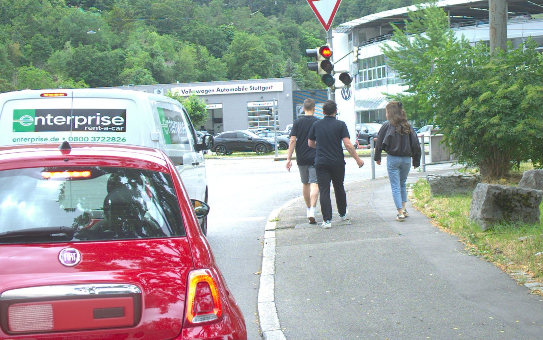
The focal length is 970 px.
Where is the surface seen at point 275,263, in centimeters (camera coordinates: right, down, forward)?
(7, 106, 1062)

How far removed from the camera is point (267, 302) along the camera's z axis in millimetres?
8481

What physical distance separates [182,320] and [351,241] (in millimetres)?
7849

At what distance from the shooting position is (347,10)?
19.3 m

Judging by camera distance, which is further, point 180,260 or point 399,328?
point 399,328

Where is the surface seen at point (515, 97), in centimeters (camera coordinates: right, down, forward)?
(457, -127, 1797)

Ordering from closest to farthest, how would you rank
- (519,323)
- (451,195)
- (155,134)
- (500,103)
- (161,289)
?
1. (161,289)
2. (519,323)
3. (155,134)
4. (451,195)
5. (500,103)

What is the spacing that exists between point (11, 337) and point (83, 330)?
0.30 metres

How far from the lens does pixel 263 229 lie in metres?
14.8

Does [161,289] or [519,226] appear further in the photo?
[519,226]

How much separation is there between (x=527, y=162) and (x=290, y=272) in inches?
414

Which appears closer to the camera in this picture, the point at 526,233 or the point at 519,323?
the point at 519,323

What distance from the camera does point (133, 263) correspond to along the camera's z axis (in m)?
4.24

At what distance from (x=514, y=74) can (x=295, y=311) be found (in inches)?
455

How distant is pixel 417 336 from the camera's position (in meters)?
6.83

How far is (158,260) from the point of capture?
4289 millimetres

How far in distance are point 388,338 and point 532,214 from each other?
4.83 metres

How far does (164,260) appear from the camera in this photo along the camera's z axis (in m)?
4.28

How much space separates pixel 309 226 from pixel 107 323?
967 cm

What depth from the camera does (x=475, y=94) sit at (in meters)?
18.4

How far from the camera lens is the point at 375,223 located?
13.5 meters

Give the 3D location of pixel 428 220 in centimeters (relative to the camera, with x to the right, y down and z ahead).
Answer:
(220, 75, 1345)

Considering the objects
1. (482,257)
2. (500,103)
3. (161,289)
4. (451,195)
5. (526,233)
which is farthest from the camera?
(500,103)
